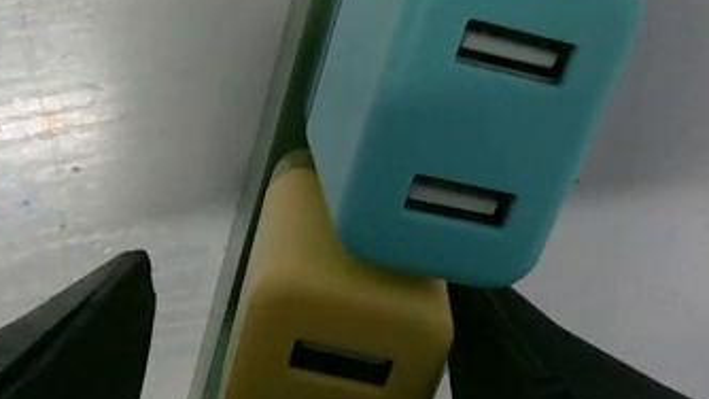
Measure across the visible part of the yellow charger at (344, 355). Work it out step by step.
Physical span ≈ 2.6 cm
Edges: (231, 329), (440, 378)
Apparent span = √((440 - 231)² + (378 - 329)²) = 215 px
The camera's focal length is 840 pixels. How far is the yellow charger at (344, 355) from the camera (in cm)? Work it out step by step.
Distance = focal length · physical span / apparent span = 840 · 2.6 / 215 = 10.2 cm
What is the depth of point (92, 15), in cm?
15.9
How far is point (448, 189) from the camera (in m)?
0.094
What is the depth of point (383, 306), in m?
0.099
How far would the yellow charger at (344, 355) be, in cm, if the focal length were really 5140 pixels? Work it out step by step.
Distance = focal length · physical span / apparent span = 5140 · 2.6 / 215 = 62.2 cm
